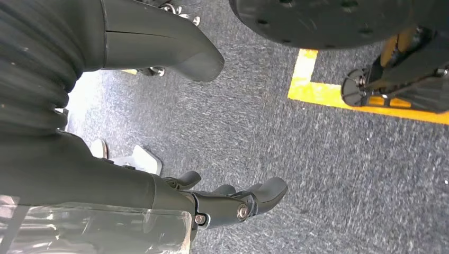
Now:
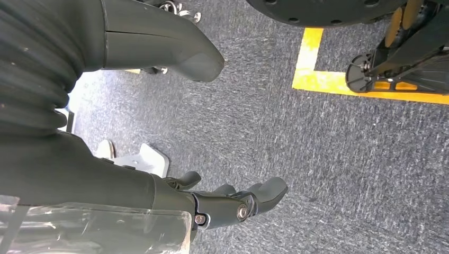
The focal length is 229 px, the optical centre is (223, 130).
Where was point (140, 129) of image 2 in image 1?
[134, 131]
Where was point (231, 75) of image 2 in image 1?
[228, 81]
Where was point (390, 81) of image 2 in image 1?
[384, 97]
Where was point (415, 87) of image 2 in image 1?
[409, 104]
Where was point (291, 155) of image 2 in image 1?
[284, 165]
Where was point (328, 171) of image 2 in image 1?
[320, 184]
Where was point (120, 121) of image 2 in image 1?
[114, 122]
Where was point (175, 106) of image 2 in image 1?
[170, 109]
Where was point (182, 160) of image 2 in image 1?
[175, 164]
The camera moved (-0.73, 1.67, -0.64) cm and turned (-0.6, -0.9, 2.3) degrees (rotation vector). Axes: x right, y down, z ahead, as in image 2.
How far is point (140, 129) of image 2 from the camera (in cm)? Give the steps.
Same point in image 1: (134, 131)
Lens distortion: small
With the camera's turn undone = (134, 131) rotated by (0.6, 0.9, -2.3) degrees = (138, 132)
Shift in y = 132 - 129 = 3 px, too small to triangulate
Depth ≈ 140.9 cm
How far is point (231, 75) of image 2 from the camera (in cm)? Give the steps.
Same point in image 1: (228, 81)
Lens distortion: small
With the camera's turn undone = (228, 81) rotated by (0.6, 0.9, -2.3) degrees = (230, 78)
Shift in y = 78 - 75 = 3 px, too small to triangulate
Depth ≈ 91.1 cm
